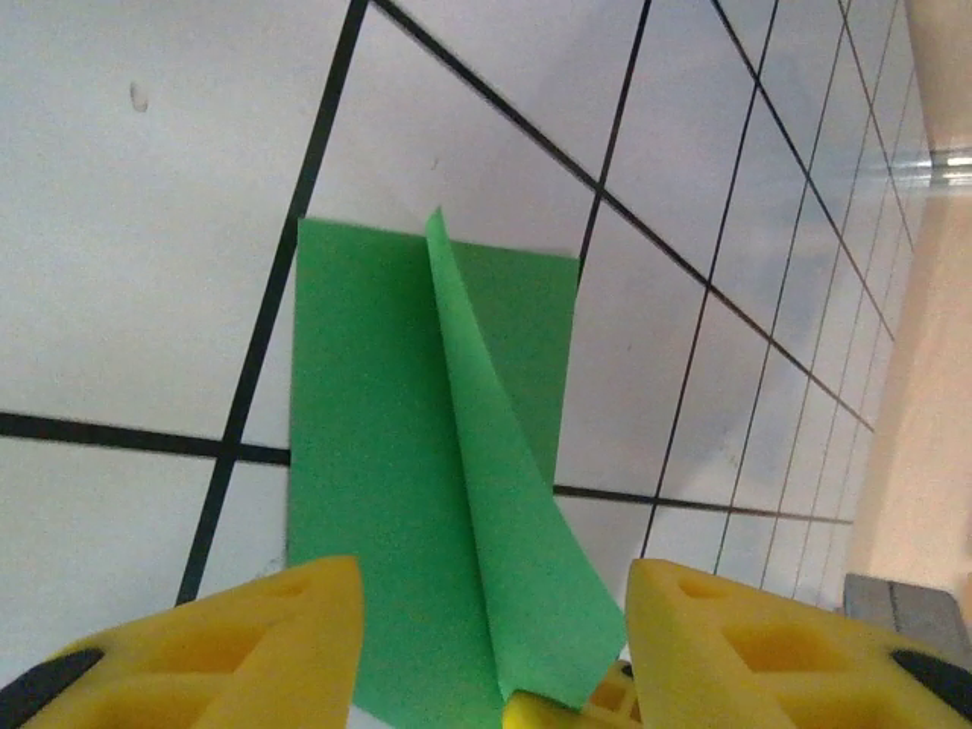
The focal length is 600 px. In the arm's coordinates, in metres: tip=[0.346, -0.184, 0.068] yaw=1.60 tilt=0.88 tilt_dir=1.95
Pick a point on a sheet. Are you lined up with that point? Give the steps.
Sheet: pixel (398, 457)
Going straight down, the gripper lands at: (294, 491)
Gap right in the image: about 0.027 m
Gap up in the image: about 0.001 m
Image right, in the arm's axes = (cos(yaw), sin(yaw)) = (cos(1.60), sin(1.60)) = (-0.029, 1.000)
Image up, in the arm's axes = (-sin(yaw), cos(yaw)) = (-1.000, -0.029)
Move = gap right * image right + gap up * image up = 0.027 * (-0.029, 1.000) + 0.001 * (-1.000, -0.029) = (-0.002, 0.027) m
Goal = tip + move = (0.346, -0.184) + (-0.002, 0.027) = (0.344, -0.157) m
Length of the move = sqrt((-0.002)^2 + 0.027^2) = 0.027 m
Lined up (within 0.02 m)? 0.027 >= 0.02, so no
